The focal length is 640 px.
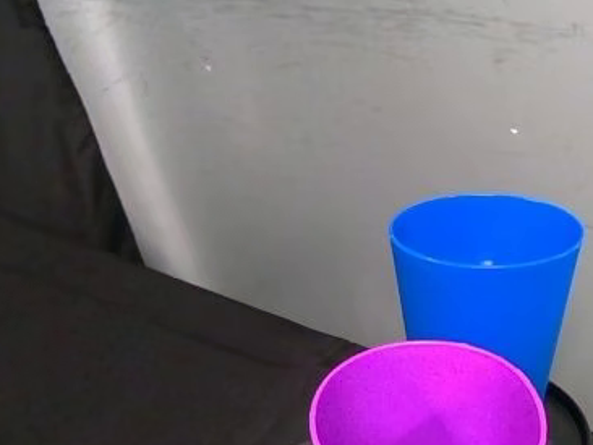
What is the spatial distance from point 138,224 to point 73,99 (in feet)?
0.751

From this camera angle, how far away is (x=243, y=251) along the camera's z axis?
95.6cm

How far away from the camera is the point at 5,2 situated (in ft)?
2.628

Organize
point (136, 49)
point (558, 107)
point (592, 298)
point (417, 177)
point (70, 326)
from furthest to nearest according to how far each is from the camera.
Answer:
point (136, 49) → point (417, 177) → point (592, 298) → point (558, 107) → point (70, 326)

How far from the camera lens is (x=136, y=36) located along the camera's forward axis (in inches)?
33.87

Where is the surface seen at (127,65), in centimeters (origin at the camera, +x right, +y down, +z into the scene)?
(-22.4, -21.0, 90.1)

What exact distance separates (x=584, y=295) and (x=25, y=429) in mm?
509

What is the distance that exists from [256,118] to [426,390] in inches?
26.36

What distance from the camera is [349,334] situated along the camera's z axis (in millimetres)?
902

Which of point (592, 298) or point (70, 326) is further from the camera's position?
point (592, 298)

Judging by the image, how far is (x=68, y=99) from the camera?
867 millimetres

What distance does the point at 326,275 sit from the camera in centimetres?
86.6

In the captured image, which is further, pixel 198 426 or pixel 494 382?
pixel 198 426

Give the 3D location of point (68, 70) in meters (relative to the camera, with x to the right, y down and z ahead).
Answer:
(-0.304, -0.205, 0.915)

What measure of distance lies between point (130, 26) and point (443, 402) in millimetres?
803

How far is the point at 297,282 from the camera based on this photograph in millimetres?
914

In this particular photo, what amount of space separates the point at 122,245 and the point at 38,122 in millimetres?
202

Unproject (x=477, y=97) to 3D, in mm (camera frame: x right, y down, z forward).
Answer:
(171, -118, 595)

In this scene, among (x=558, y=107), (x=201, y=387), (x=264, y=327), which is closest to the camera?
(x=201, y=387)

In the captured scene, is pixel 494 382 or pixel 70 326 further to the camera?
pixel 70 326

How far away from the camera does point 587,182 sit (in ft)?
1.837

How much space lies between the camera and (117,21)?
869 millimetres

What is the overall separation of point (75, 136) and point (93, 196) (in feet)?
0.274
